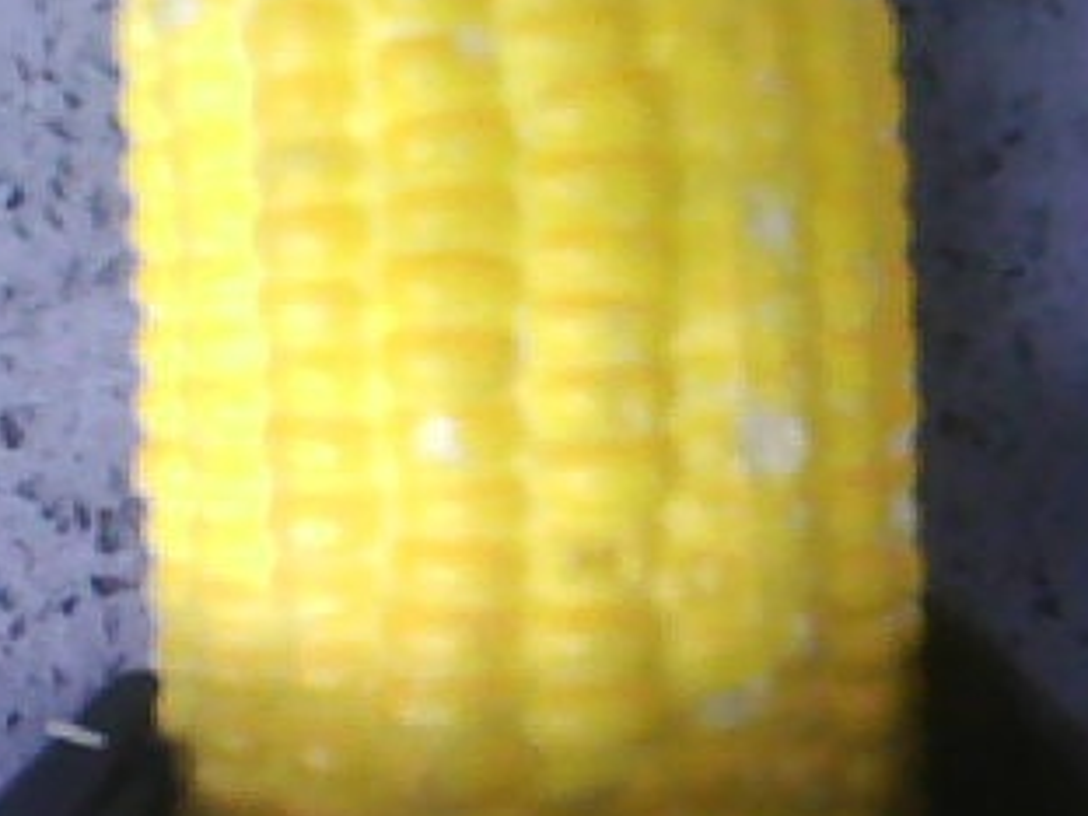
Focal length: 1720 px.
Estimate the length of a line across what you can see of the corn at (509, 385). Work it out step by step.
Physical size ≈ 4.7 cm
Edges: (141, 401), (910, 368)
Size in the image = √((910 − 141)² + (401 − 368)²) = 770 px
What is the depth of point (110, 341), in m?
0.140
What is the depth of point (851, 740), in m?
0.098
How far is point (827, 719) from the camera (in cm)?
9.8
